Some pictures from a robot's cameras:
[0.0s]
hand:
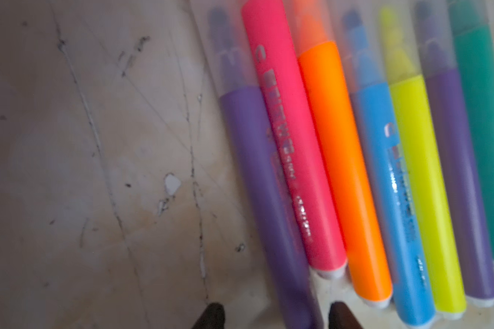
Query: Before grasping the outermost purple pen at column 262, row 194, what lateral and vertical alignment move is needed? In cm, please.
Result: 0.4 to the left; 4.2 up
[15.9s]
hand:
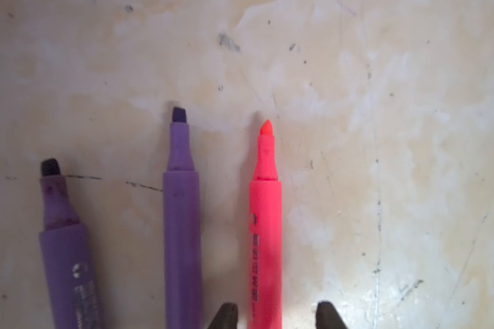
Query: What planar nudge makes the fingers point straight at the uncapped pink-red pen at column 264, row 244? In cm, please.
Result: 0.5 to the left; 1.3 up
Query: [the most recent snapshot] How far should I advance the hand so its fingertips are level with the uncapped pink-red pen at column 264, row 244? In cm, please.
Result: 2.3
